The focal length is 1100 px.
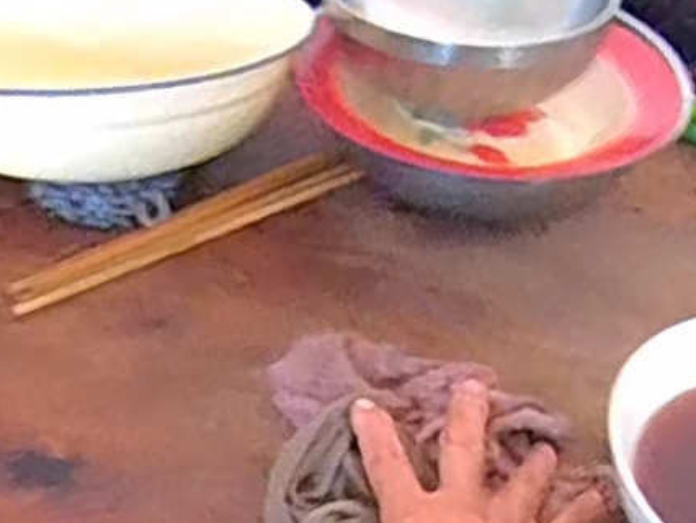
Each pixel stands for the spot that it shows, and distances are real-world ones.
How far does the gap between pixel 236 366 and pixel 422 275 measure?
0.134 metres

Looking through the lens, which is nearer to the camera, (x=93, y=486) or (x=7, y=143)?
(x=93, y=486)

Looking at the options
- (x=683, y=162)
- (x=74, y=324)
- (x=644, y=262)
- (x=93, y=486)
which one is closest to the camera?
(x=93, y=486)

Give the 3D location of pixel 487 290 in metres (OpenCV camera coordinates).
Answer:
(0.080, 0.016, 0.627)

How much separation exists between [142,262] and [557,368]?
23.3cm

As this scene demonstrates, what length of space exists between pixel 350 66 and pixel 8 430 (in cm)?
29.1

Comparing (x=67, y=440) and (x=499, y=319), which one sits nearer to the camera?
(x=67, y=440)

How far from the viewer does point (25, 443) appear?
52.7cm

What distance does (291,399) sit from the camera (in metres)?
0.540

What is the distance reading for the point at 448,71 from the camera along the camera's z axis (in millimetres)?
615

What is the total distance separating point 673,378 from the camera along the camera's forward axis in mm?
466

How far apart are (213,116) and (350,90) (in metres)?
0.084

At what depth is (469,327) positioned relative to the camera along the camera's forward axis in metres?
0.606

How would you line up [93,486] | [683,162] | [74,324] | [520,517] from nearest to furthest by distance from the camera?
1. [520,517]
2. [93,486]
3. [74,324]
4. [683,162]

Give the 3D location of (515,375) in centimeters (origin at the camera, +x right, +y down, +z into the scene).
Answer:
(8.9, 6.0, 57.8)

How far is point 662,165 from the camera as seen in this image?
702 mm

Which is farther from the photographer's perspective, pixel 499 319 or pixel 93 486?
pixel 499 319

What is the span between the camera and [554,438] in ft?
1.729

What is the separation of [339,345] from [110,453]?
4.85 inches

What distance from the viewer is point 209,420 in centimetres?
53.8

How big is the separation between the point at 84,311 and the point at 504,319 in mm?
226

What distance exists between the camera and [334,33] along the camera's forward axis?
0.663 meters

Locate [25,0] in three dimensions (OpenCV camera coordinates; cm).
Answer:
(-19.9, -16.0, 70.0)
